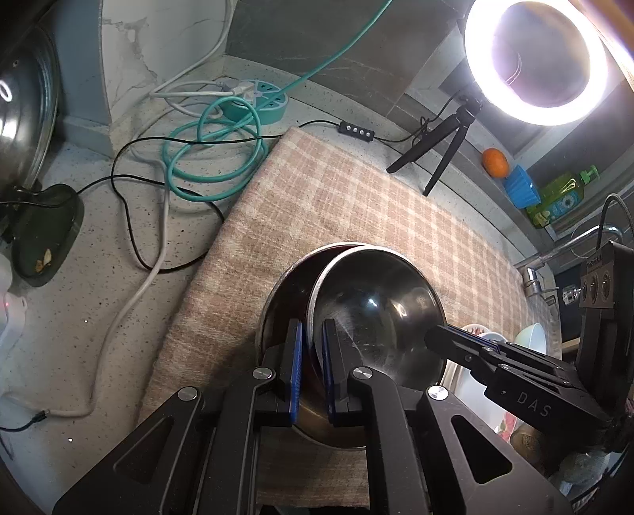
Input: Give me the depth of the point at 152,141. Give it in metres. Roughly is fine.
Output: 0.26m or so.
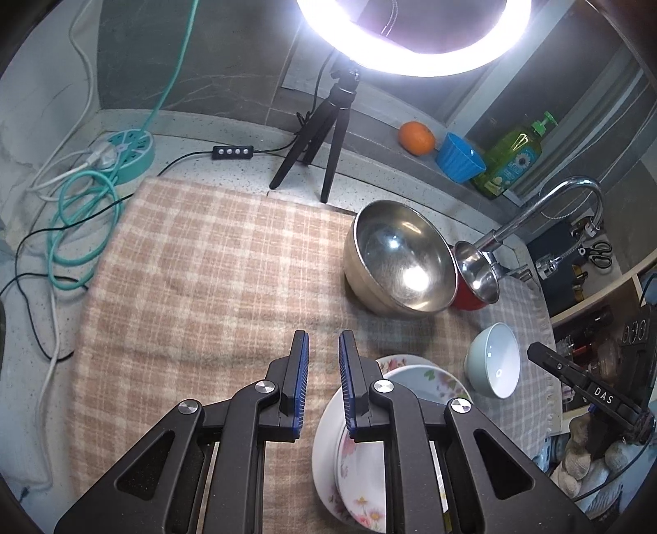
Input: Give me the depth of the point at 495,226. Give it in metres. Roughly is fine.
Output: 0.57m or so.
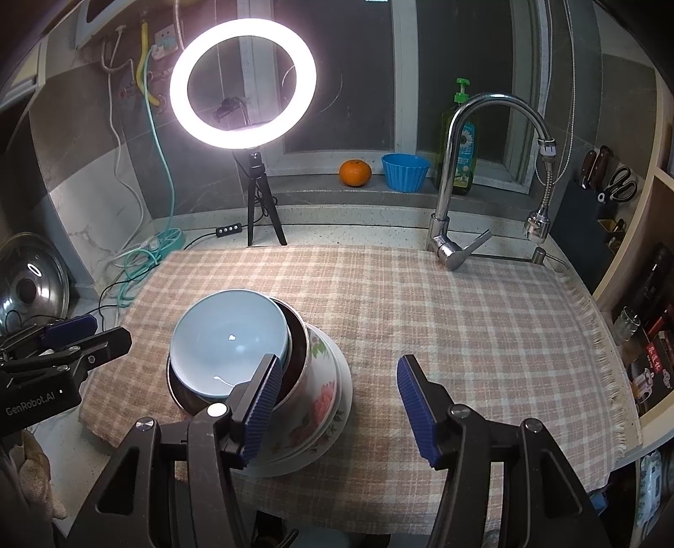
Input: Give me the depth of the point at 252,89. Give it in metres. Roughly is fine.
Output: 0.48m or so.
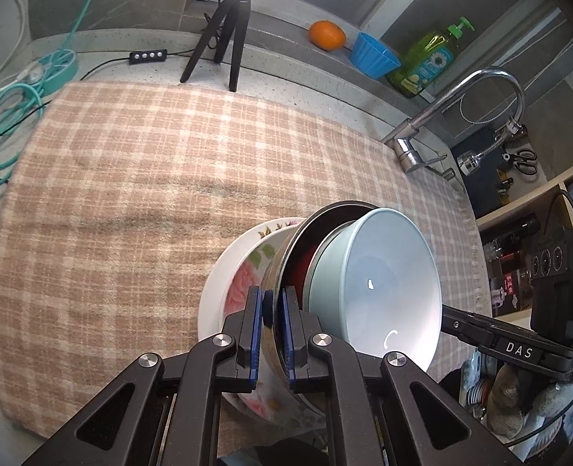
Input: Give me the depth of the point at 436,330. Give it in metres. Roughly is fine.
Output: 0.14m or so.
